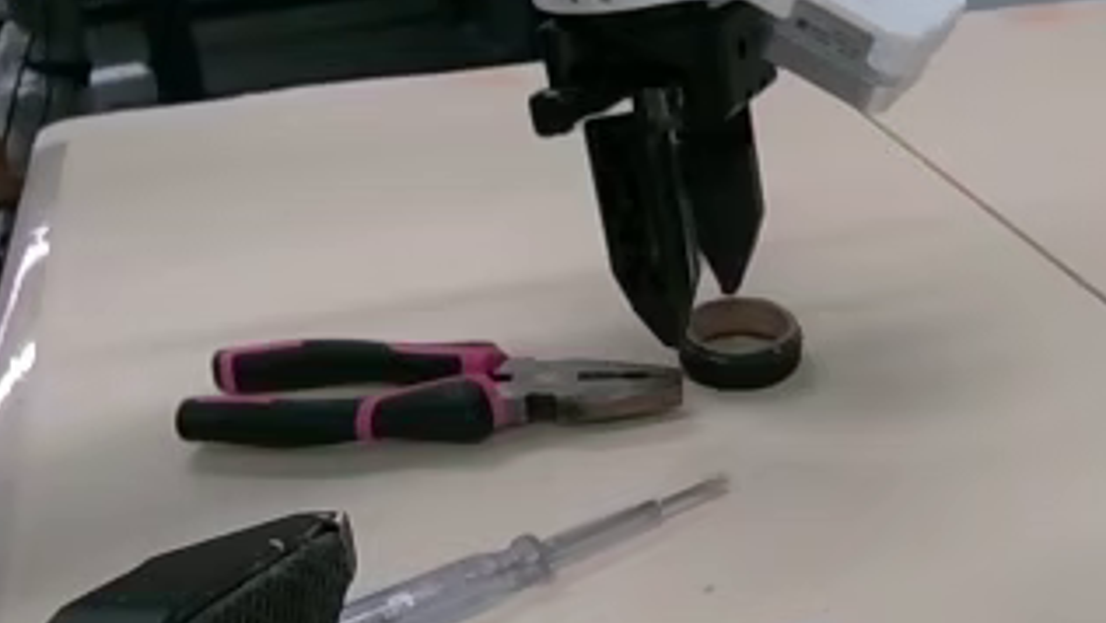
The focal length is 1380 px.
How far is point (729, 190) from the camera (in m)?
0.41
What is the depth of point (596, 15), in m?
0.37
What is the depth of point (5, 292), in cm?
52.9
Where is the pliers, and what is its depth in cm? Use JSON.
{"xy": [449, 390], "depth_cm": 42.0}
